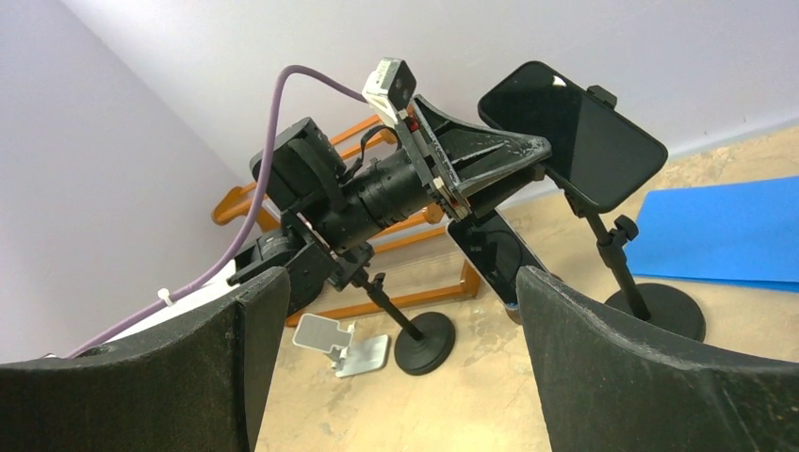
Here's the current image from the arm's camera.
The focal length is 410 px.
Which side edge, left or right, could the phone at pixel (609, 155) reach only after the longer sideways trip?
left
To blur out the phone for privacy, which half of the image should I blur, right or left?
right
